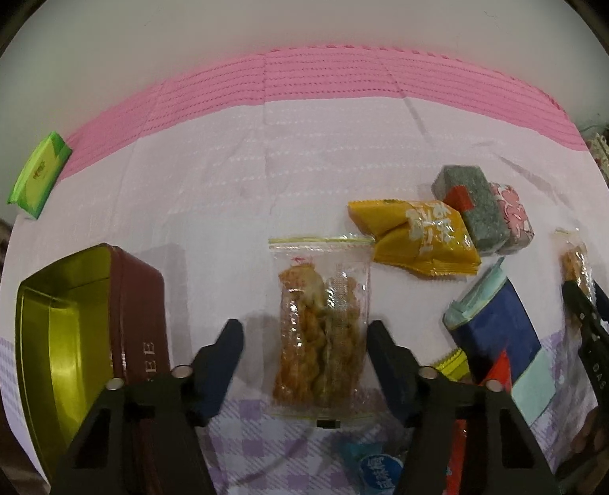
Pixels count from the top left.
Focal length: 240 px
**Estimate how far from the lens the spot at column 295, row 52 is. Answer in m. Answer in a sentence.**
It's about 0.242m away.

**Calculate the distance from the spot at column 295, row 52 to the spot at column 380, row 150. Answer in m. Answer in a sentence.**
That's roughly 0.203m.

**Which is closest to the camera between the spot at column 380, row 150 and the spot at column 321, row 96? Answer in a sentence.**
The spot at column 380, row 150 is nearer the lens.

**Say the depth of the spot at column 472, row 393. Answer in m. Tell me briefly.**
About 0.060m from the camera.

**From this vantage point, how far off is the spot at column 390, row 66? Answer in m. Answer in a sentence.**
The spot at column 390, row 66 sits about 0.225m away.

